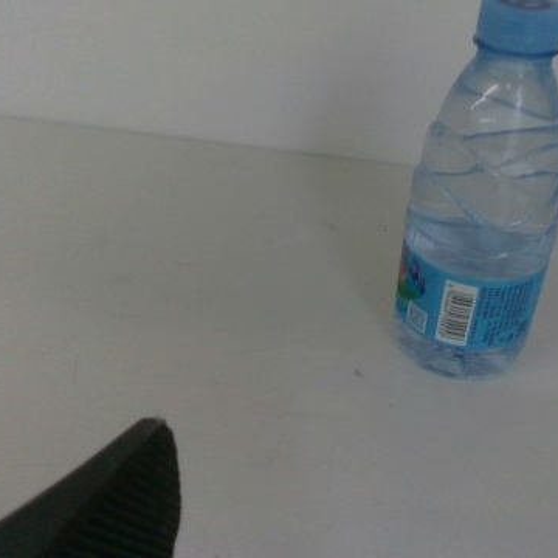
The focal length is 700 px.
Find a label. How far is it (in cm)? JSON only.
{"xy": [470, 312], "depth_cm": 31.3}
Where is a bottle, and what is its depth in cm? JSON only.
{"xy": [484, 210], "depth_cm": 28.3}
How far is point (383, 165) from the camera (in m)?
0.53
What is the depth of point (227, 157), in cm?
51.9
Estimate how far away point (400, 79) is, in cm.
48.0
